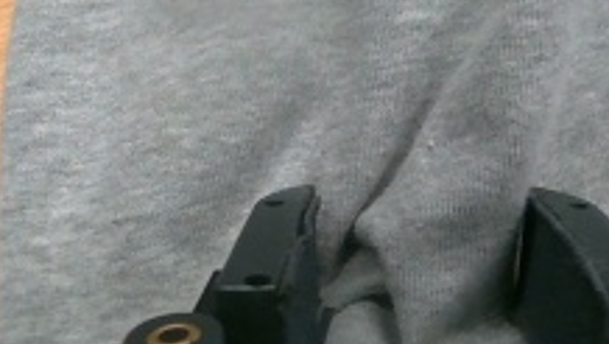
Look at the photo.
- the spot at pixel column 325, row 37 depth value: 121 mm
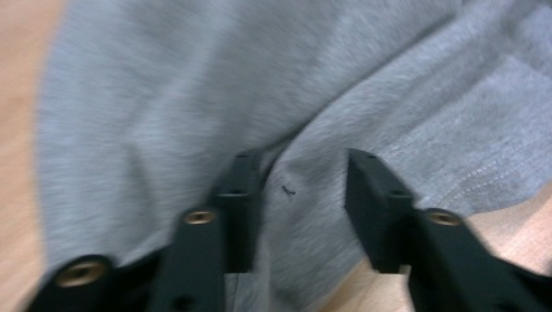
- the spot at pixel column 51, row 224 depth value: 118 mm
